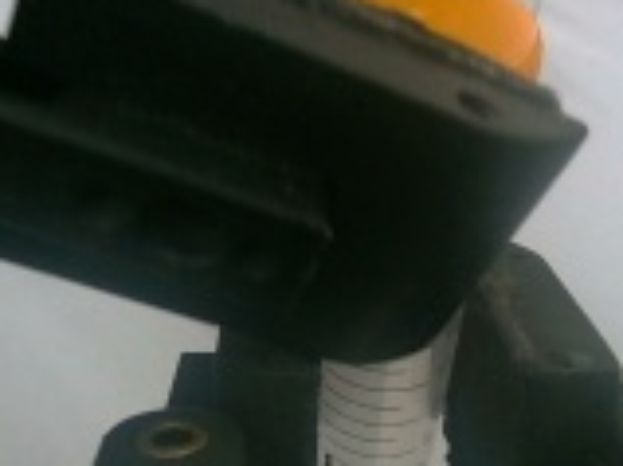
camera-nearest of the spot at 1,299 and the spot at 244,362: the spot at 244,362
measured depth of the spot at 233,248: 2.2 inches
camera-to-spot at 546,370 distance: 2.9 inches
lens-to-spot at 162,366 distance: 8.3 inches
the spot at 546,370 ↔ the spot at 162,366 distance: 5.9 inches
